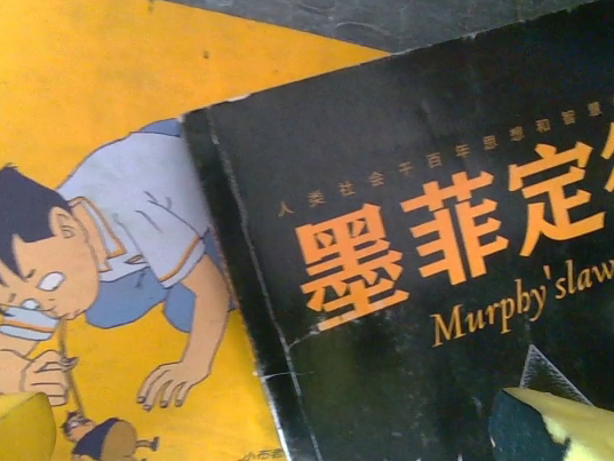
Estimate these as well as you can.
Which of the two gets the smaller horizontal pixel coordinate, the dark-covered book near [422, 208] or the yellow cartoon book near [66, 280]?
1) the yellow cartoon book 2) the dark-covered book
1
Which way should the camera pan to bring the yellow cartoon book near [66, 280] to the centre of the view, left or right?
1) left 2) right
1
